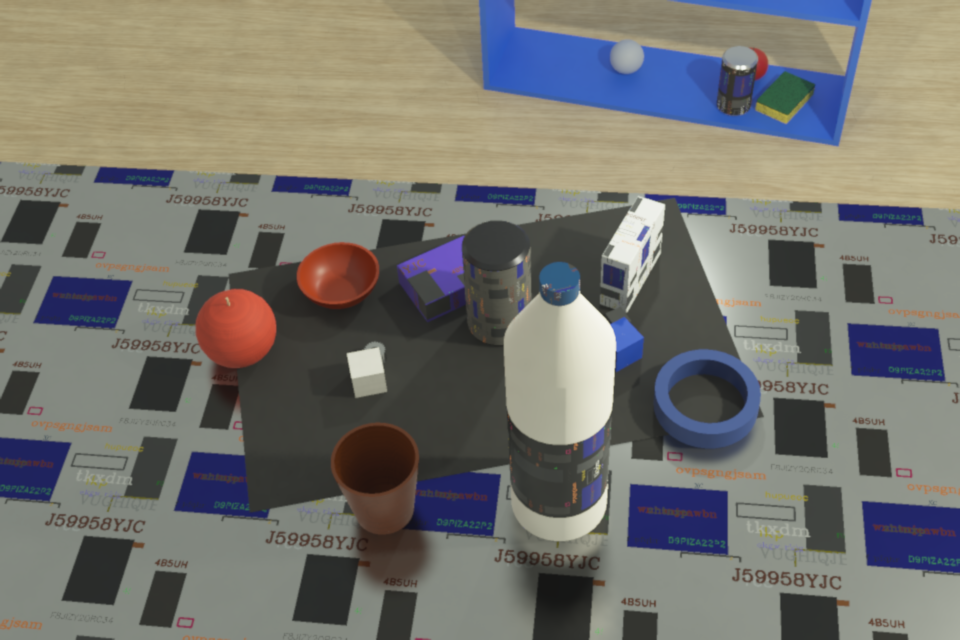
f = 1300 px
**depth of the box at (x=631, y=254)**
1.29m.

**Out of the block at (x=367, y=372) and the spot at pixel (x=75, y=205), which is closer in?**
The block at (x=367, y=372).

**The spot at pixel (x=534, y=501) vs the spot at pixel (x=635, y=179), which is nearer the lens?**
The spot at pixel (x=534, y=501).

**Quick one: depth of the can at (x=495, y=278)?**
1.23m.

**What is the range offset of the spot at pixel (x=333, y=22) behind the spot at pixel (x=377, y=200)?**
1.29m.

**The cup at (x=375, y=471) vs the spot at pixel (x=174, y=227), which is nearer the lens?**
The cup at (x=375, y=471).

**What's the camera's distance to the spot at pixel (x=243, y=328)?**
1.27m.

